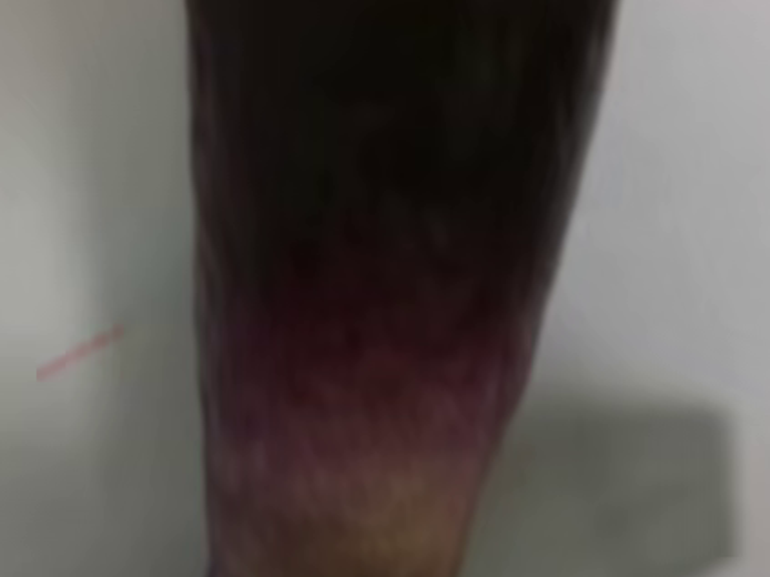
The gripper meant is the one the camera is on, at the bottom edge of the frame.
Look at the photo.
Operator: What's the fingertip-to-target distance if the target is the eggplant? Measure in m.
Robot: 0.030
